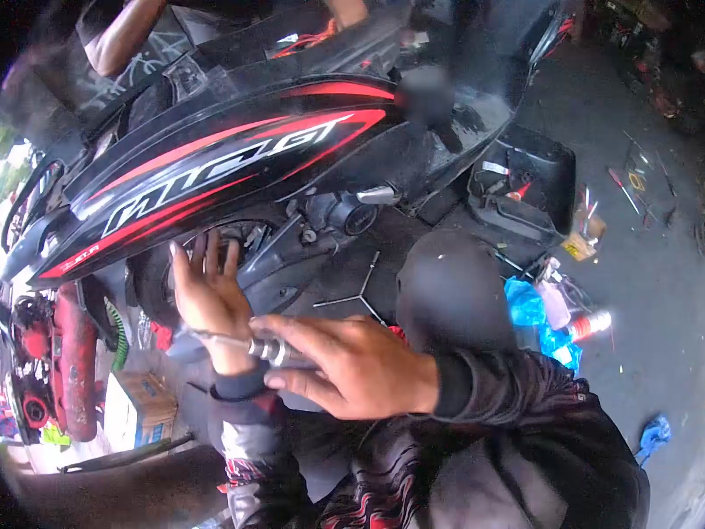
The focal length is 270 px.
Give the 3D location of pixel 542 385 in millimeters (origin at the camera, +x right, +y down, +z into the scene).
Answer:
(215, 138, 230)

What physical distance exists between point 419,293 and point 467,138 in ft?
1.681

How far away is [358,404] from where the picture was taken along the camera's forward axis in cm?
18.0

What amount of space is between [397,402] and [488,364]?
4.17 inches

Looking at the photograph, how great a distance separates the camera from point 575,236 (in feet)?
2.068

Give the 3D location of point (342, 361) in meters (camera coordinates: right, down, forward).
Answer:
(-0.007, 0.064, 0.172)

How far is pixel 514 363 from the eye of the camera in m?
0.244

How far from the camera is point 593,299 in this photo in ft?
2.019

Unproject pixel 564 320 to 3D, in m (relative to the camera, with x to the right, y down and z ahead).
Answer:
(0.624, 0.162, 0.606)

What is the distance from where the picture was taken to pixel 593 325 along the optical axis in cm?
56.3

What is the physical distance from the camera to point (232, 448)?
0.264m

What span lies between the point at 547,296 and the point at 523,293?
8.7cm

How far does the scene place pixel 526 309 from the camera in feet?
2.076

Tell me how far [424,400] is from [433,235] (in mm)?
179

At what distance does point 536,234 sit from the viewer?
64.7 cm

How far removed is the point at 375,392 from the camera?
0.181 meters
